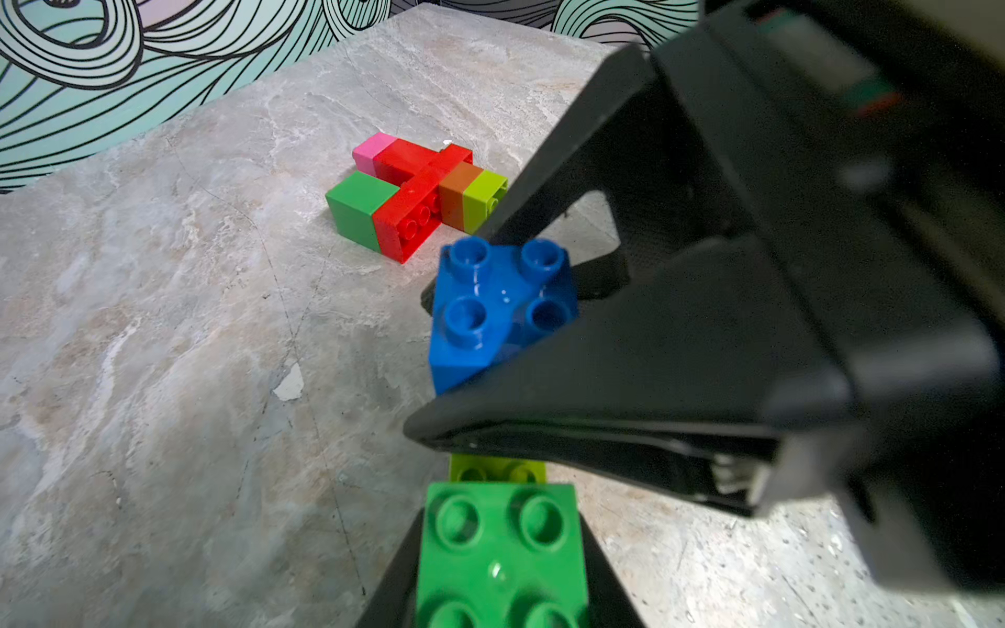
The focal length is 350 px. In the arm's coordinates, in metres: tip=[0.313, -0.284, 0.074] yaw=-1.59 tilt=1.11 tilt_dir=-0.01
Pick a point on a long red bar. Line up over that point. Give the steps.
Long red bar: at (416, 209)
Going straight down, the gripper lands at: (496, 519)
Error right in the image ≈ -0.054 m
Error up in the image ≈ 0.181 m
Image right, in the arm's axes = (cos(yaw), sin(yaw)) = (cos(-1.59), sin(-1.59)) = (-0.019, -1.000)
Image up, in the arm's axes = (-sin(yaw), cos(yaw)) = (1.000, -0.019)
Move = error right · image right + error up · image up = -0.054 · (-0.019, -1.000) + 0.181 · (1.000, -0.019) = (0.182, 0.051) m
Target = tip + move = (0.313, -0.284) + (0.182, 0.051) = (0.495, -0.233) m
Distance to move = √(0.182² + 0.051²) = 0.189 m
Lined up before the move (within 0.02 m)? 0.189 ≥ 0.02, so no
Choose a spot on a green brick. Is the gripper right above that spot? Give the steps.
Green brick: at (500, 559)
Going straight down, the gripper lands at: (496, 519)
Error right in the image ≈ 0.000 m
Error up in the image ≈ -0.011 m
Image right, in the arm's axes = (cos(yaw), sin(yaw)) = (cos(-1.59), sin(-1.59)) = (-0.019, -1.000)
Image up, in the arm's axes = (-sin(yaw), cos(yaw)) = (1.000, -0.019)
Move = error right · image right + error up · image up = 0.000 · (-0.019, -1.000) + (-0.011) · (1.000, -0.019) = (-0.011, 0.000) m
Target = tip + move = (0.313, -0.284) + (-0.011, 0.000) = (0.302, -0.284) m
Distance to move = √((-0.011)² + 0.000²) = 0.011 m
Lined up (within 0.02 m)? 0.011 < 0.02, so yes
